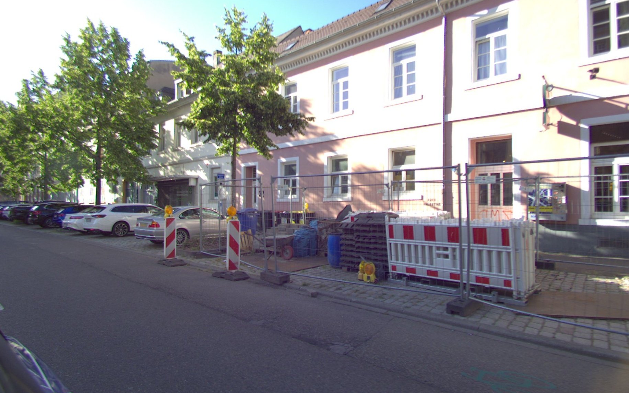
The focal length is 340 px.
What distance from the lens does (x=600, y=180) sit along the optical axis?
9255 millimetres

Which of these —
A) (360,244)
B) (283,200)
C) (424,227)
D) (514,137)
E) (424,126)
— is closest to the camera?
(424,227)

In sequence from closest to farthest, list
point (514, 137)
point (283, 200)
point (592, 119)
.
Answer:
point (592, 119) → point (514, 137) → point (283, 200)

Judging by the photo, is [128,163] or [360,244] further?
[128,163]

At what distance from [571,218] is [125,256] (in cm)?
1275

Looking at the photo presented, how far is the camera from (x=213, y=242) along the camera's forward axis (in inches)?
432

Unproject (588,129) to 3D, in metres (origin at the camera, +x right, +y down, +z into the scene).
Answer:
(7.36, -1.74, 9.33)

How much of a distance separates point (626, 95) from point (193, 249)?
40.0 feet

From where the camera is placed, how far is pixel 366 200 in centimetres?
1373

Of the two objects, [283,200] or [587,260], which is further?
[283,200]

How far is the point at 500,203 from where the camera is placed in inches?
444

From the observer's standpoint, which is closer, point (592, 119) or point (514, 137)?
point (592, 119)

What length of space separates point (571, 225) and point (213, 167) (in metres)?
17.4

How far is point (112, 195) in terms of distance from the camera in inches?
1229

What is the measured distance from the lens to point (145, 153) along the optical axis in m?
22.3

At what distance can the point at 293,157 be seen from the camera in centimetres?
1634

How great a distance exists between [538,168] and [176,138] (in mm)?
21825

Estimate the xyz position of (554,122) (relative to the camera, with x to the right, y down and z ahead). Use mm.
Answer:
(6778, -2025, 9810)

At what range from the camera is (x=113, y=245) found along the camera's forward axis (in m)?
12.7

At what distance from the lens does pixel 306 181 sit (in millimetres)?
15798

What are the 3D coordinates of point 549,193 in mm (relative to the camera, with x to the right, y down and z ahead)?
(6470, -85, 9545)

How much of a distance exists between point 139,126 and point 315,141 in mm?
12110

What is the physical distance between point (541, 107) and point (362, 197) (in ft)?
21.5
